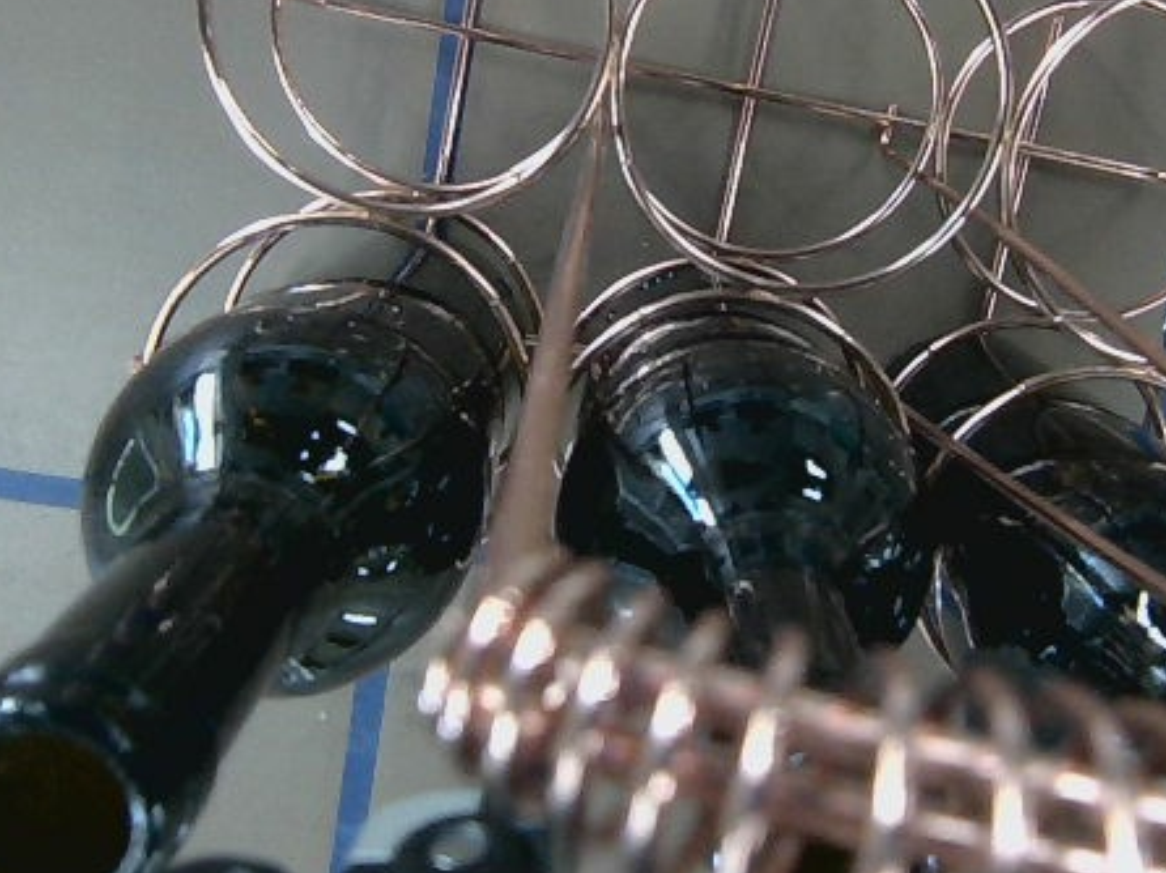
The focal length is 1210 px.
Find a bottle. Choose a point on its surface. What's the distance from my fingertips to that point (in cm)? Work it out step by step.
Where the fingertips would meet: at (774, 717), depth ≈ 16.0 cm
Bottle: at (291, 469), depth ≈ 19.7 cm
Forward = object depth − fingertip depth = 19.7 − 16.0 = 3.7 cm
Right of the fingertips ≈ -7.6 cm
Down from the fingertips ≈ -2.7 cm
Straight-line distance = √(forward² + right² + down²) = √(3.7² + (-7.6)² + (-2.7)²) = 8.9 cm
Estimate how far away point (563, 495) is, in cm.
22.3
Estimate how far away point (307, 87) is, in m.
0.363
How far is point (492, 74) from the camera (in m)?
0.365
